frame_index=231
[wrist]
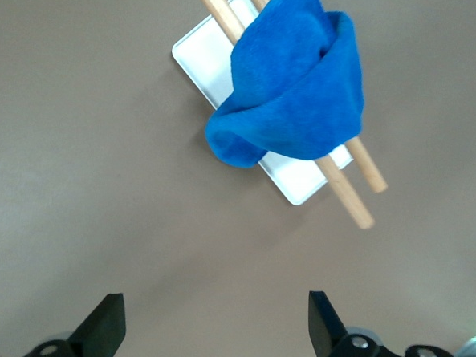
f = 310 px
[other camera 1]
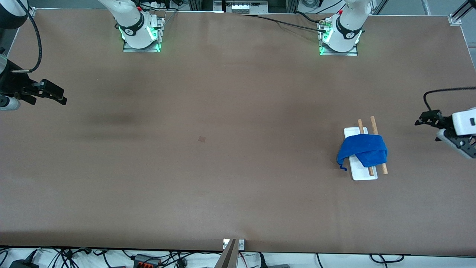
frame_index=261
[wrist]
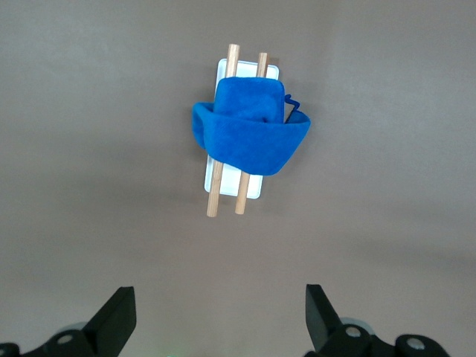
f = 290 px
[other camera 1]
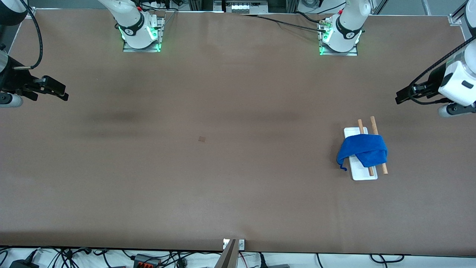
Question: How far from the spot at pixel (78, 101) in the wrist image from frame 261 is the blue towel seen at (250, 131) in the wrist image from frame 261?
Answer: 34.6 cm

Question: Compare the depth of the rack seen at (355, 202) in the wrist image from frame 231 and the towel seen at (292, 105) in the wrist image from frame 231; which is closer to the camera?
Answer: The towel

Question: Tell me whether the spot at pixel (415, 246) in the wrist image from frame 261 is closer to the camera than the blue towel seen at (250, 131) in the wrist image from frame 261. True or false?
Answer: False

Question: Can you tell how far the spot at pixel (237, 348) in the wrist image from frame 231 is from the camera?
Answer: 43.2 cm

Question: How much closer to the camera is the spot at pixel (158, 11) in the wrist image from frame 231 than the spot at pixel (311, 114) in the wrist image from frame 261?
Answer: 18.1 cm

